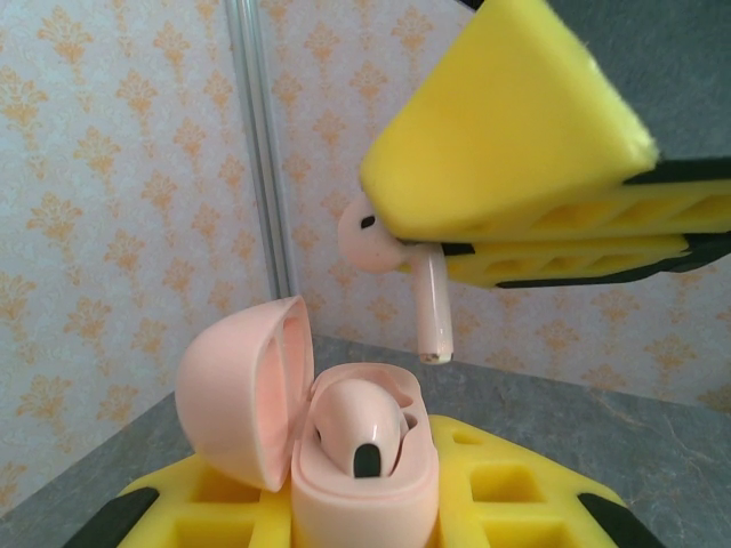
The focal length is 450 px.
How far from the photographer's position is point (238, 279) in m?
0.76

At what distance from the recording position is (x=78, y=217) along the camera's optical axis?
51.2 cm

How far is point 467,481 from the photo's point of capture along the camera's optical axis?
62 mm

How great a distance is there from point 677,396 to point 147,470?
69.3 cm

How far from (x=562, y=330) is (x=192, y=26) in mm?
682

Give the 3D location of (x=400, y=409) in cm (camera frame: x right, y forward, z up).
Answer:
(0.6, 7.2, -2.2)

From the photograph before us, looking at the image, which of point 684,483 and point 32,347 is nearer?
point 684,483

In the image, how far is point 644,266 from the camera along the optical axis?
0.10 m

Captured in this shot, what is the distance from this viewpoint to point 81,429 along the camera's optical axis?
0.54 metres

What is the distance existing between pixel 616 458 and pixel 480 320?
27.2cm

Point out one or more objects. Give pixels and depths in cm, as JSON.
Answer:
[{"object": "charging case", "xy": [366, 485], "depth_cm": 5.4}, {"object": "seated earbud", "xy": [356, 422], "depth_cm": 5.7}, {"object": "pink earbud", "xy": [432, 303], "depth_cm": 7.5}, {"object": "lid", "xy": [246, 388], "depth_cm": 5.4}]

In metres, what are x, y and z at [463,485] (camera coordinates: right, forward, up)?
(0.014, 0.061, -0.029)

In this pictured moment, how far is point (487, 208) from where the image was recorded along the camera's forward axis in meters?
0.06

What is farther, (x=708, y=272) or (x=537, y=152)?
(x=708, y=272)

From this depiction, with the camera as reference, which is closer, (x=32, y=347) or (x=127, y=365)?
(x=32, y=347)

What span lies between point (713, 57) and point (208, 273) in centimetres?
70.4

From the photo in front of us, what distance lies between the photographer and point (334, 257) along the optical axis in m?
0.79

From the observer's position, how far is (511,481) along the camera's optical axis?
0.217 ft
